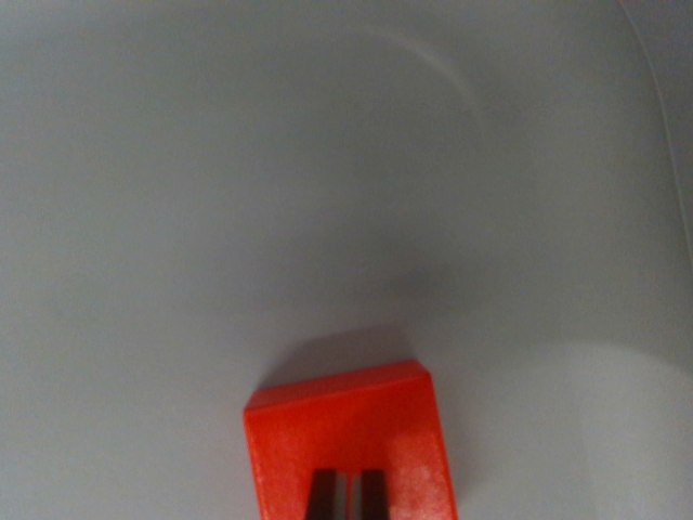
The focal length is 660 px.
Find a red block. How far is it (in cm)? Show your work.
Pixel: (352, 423)
Edges: (254, 472), (442, 438)
Apparent span = sqrt((442 - 254)^2 + (472 - 438)^2) = 191 px
True span ≈ 4.3 cm
Distance = focal length * true span / apparent span = 660 * 4.3 / 191 = 14.9 cm
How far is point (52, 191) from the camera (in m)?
0.166
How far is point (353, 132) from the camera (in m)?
0.169
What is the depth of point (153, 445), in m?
0.169
